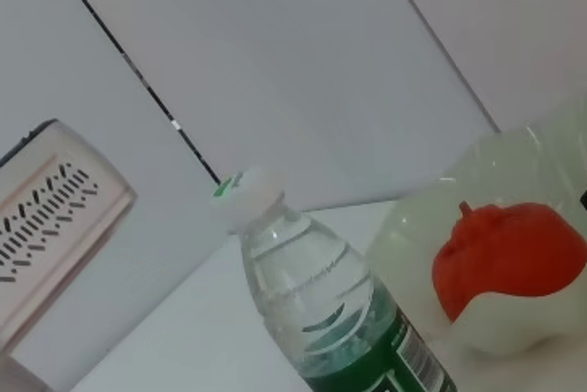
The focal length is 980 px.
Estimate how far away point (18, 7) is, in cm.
97.7
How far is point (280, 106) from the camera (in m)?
0.88
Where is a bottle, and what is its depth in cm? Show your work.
Position in the image: (348, 352)
Edges: (293, 367), (391, 295)
Span in pixels = sqrt((391 - 293)^2 + (367 - 295)^2) = 122 px
True span ≈ 5.8 cm
Distance = focal length * true span / span in pixels = 980 * 5.8 / 122 = 46.6 cm
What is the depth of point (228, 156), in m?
1.00
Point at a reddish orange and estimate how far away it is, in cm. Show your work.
Position in the image: (510, 255)
Edges: (431, 269), (575, 230)
Span in pixels = sqrt((575 - 431)^2 + (269 - 230)^2) = 149 px
True span ≈ 8.1 cm
Distance = focal length * true span / span in pixels = 980 * 8.1 / 149 = 53.3 cm
